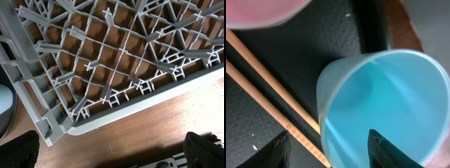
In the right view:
1. Give me the depth of pixel (427, 67).
A) 0.162 m
B) 0.093 m
B)
2. Please identify which of the blue cup at (391, 102) and pixel (372, 74) is nearest the camera.
A) pixel (372, 74)
B) the blue cup at (391, 102)
B)
3. Could you estimate how far pixel (425, 156) is from the camera?
A) 0.344 m
B) 0.180 m
C) 0.094 m
C)
4. What is the direct line distance between the blue cup at (391, 102) and the round black tray at (301, 42)?
A) 0.098 m
B) 0.214 m
C) 0.465 m
D) 1.010 m
A)
5. Tell me how far into the scene the round black tray at (301, 42) sits, measured from the camera.
A) 0.143 m
B) 0.226 m
A)
